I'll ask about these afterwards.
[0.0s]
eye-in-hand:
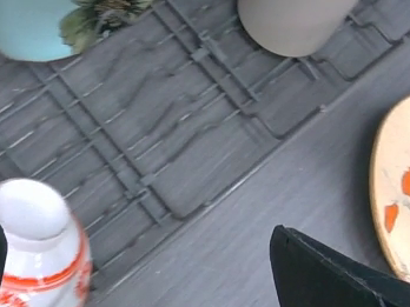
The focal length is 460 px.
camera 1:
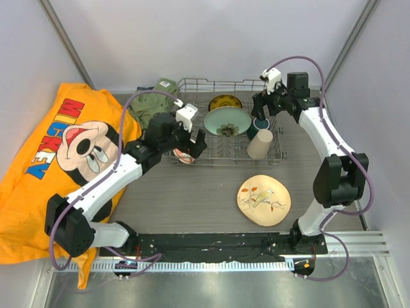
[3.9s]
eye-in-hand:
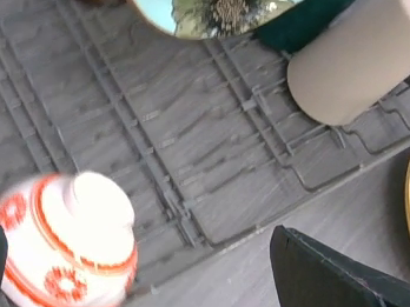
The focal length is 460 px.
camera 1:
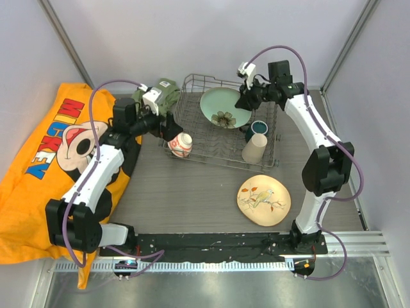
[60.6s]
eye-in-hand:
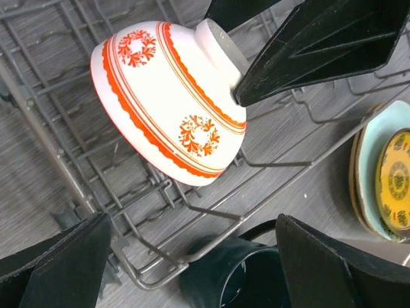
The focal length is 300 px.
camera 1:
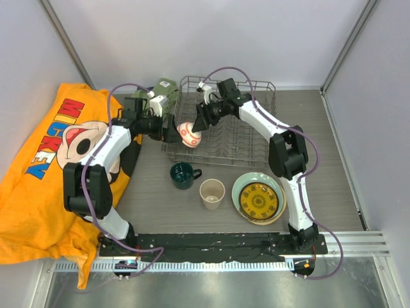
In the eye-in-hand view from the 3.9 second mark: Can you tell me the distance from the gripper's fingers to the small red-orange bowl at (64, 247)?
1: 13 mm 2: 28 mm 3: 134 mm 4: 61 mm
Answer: 3
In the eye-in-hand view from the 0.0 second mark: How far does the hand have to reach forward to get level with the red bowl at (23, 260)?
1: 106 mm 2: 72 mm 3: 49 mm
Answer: 3
